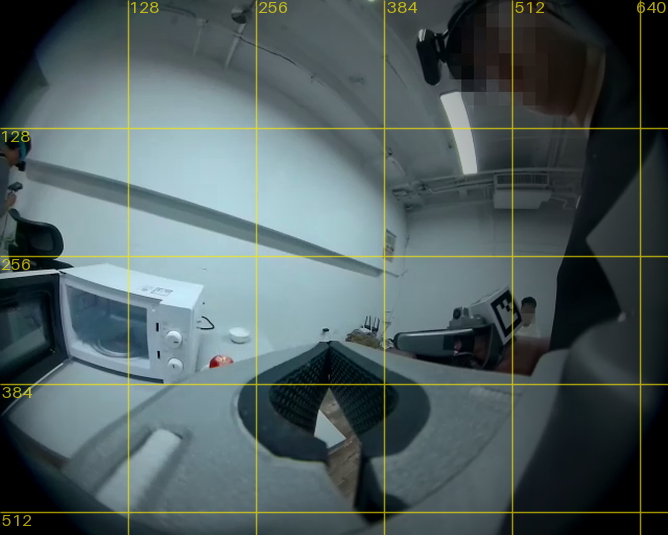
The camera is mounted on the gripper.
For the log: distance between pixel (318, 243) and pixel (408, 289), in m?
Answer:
Around 2.27 m
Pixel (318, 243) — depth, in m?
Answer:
Around 1.78 m
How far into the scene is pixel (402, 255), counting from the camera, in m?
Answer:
Around 3.19 m
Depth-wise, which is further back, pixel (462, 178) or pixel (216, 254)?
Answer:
Pixel (462, 178)
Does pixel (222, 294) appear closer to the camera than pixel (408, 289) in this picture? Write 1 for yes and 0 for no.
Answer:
1
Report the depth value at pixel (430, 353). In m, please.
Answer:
Around 0.17 m
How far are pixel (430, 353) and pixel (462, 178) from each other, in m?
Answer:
Around 3.27 m
